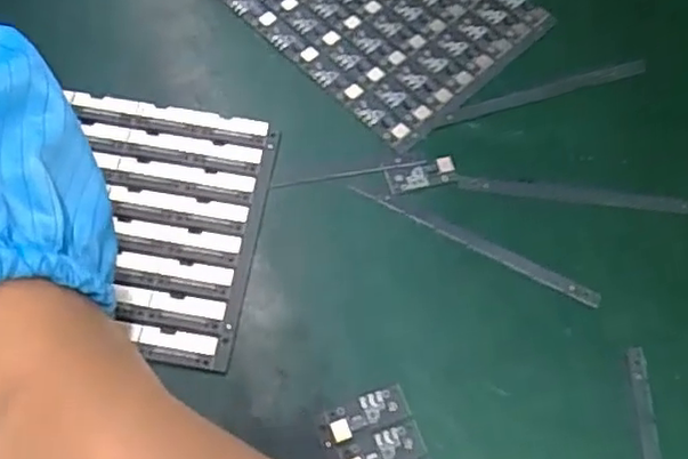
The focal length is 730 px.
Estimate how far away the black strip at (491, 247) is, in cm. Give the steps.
Edges: (353, 185), (600, 304)
Physical span ≈ 9.6 cm
Apparent span = √((600 − 353)² + (304 − 185)²) = 274 px
Depth = focal length × physical span / apparent span = 730 × 9.6 / 274 = 25.6 cm
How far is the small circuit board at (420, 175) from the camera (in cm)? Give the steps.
Edges: (386, 183), (455, 167)
Physical span ≈ 2.6 cm
Apparent span = √((455 − 386)² + (183 − 167)²) = 71 px
Depth = focal length × physical span / apparent span = 730 × 2.6 / 71 = 26.7 cm
